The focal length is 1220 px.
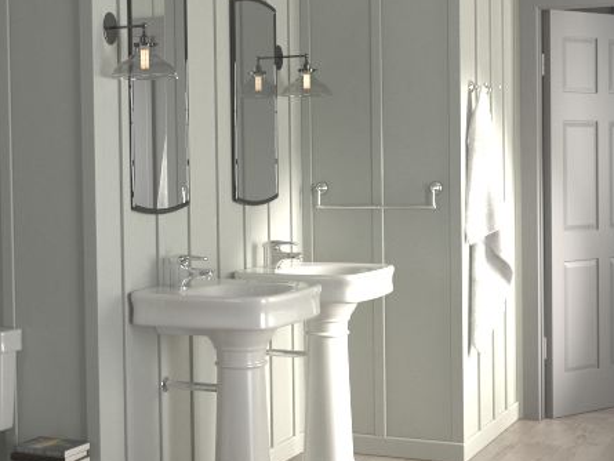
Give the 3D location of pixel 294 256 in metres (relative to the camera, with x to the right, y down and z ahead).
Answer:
(-0.05, 0.11, 5.12)

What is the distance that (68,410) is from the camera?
13.6 ft

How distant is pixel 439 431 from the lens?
5.49m

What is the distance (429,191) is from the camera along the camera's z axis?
17.9ft

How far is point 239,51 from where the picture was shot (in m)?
5.00

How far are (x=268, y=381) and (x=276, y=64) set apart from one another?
4.56ft

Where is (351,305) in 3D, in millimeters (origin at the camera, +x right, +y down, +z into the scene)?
(179, 307, 5014)

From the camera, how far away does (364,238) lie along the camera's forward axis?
18.3 ft

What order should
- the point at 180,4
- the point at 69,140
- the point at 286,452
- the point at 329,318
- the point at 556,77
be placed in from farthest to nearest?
the point at 556,77 > the point at 286,452 > the point at 329,318 > the point at 180,4 > the point at 69,140

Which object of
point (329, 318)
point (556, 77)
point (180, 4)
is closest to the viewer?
point (180, 4)

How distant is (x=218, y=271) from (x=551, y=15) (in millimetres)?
2449

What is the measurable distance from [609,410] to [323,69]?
2475mm

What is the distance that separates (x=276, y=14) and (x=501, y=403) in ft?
7.33

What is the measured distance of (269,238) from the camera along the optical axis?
17.5ft

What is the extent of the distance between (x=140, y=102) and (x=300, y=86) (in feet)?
3.77

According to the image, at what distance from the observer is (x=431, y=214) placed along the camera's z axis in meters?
5.44

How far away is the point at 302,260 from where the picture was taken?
5.68 meters

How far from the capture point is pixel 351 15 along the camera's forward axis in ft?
18.2

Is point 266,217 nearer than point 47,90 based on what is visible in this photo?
No

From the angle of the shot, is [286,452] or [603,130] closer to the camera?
[286,452]

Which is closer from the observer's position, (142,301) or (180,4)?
(142,301)

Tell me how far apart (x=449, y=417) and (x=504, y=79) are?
1721mm

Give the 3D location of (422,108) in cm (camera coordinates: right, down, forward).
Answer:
(51, -54, 543)
